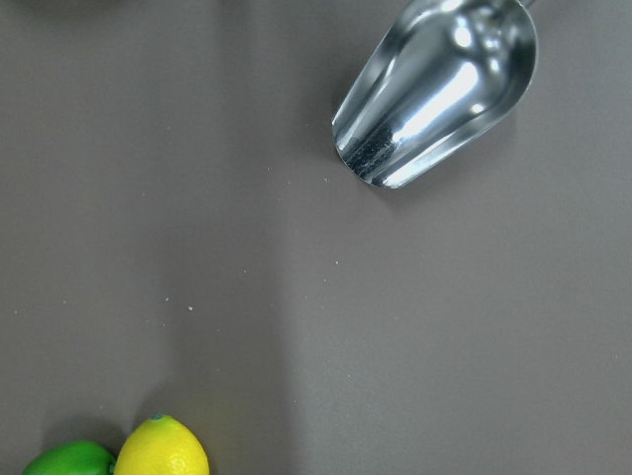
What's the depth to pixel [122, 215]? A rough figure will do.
Somewhere near 14 in.

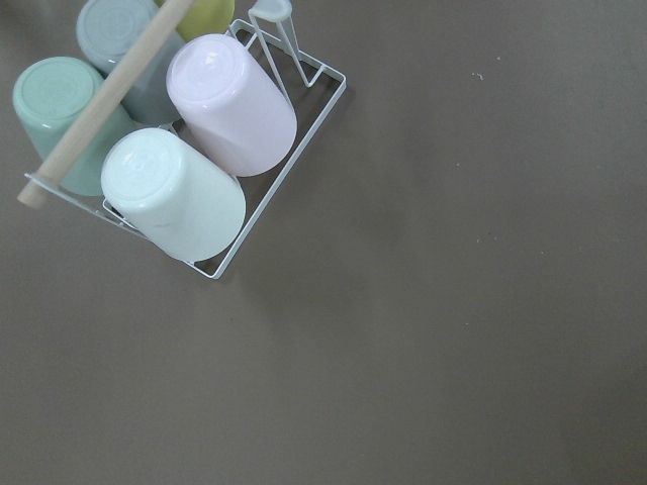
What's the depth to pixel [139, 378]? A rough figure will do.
Somewhere near 16 in.

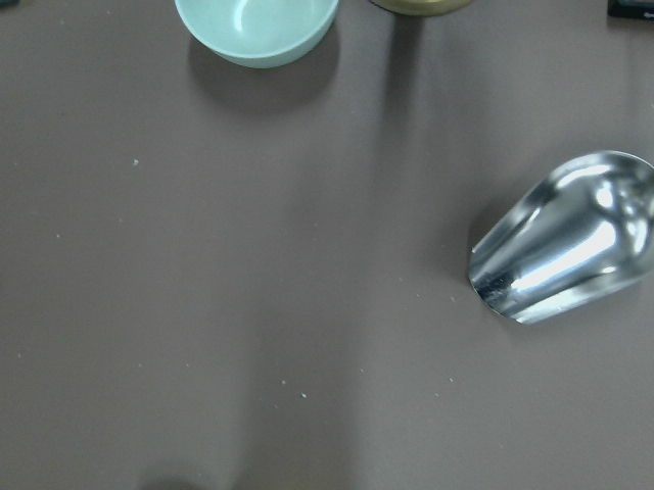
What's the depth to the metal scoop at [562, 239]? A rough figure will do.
Somewhere near 14 in.

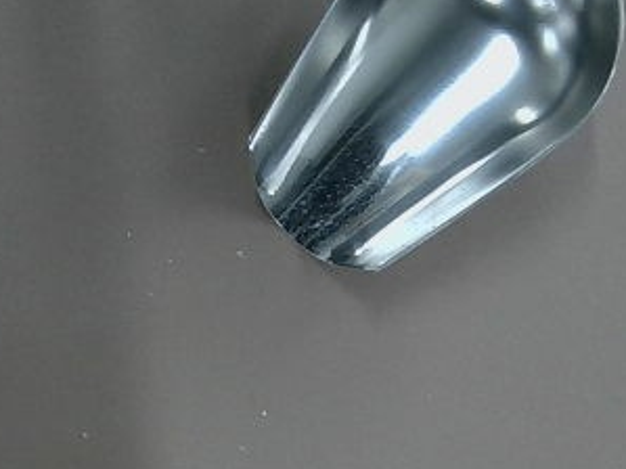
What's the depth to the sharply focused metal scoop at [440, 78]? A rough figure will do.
Somewhere near 14 in.

